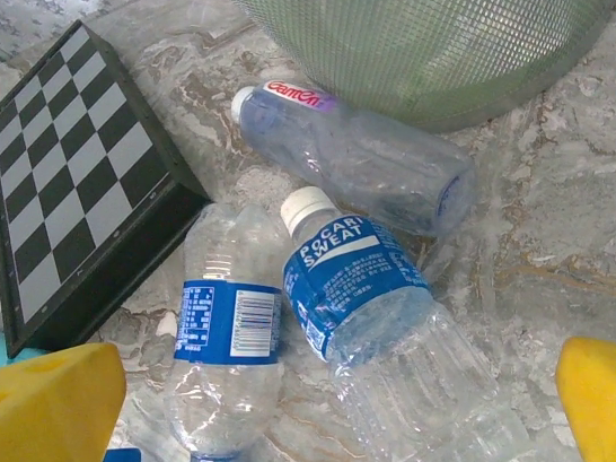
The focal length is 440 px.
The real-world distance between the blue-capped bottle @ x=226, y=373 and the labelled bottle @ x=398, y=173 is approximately 13.6 centimeters.
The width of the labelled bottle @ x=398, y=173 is 5.3 centimeters.
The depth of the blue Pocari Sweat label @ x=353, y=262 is 20.1 centimeters.
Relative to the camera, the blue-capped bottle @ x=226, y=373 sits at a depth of 22.5 centimeters.
